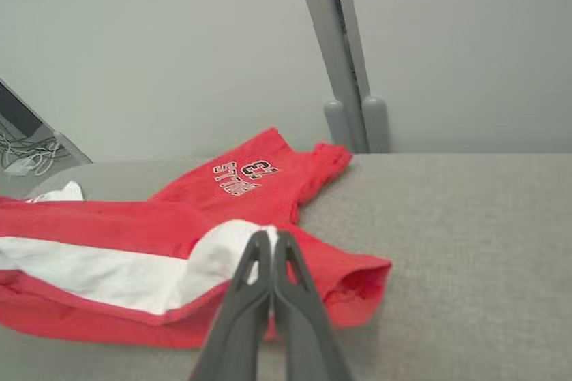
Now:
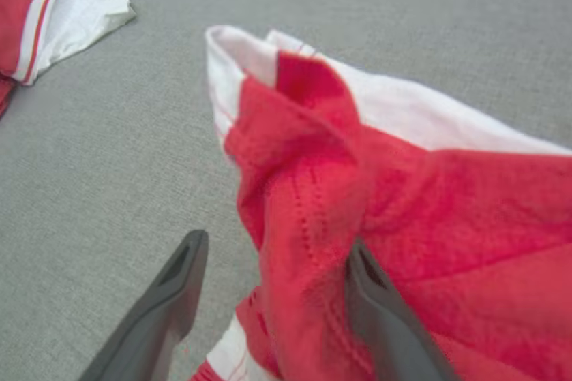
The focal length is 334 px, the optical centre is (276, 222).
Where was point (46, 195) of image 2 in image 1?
[7, 361]
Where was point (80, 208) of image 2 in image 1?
[25, 371]
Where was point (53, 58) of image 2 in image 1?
[28, 252]
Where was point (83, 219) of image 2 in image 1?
[25, 379]
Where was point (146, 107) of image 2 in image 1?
hidden
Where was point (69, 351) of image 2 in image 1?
out of view
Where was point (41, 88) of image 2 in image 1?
hidden
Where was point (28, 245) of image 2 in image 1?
out of view
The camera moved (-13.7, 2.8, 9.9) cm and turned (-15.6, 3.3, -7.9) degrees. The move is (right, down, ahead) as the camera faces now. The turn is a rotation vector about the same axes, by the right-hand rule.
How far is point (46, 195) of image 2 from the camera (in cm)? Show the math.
In image 1: (7, 361)
Lens distortion: too large to triangulate
Estimated depth ≈ 22.1 cm
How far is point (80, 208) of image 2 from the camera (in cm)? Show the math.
In image 1: (25, 371)
Lens distortion: too large to triangulate
Estimated depth ≈ 20.5 cm
